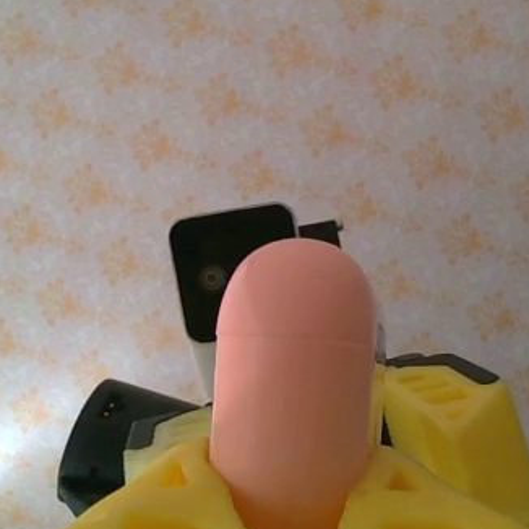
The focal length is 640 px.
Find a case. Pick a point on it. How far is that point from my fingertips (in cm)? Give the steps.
Where the fingertips would meet: pixel (307, 488), depth: about 9.3 cm
Case: pixel (296, 385), depth: about 7.9 cm
Ahead = object depth - fingertip depth = 7.9 - 9.3 = -1.4 cm
Right of the fingertips: about -0.2 cm
Down from the fingertips: about -1.8 cm
Total distance = sqrt(ahead^2 + right^2 + down^2) = sqrt((-1.4)^2 + (-0.2)^2 + (-1.8)^2) = 2.3 cm
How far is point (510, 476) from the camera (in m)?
0.13
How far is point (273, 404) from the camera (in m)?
0.08
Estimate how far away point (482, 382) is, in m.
0.15
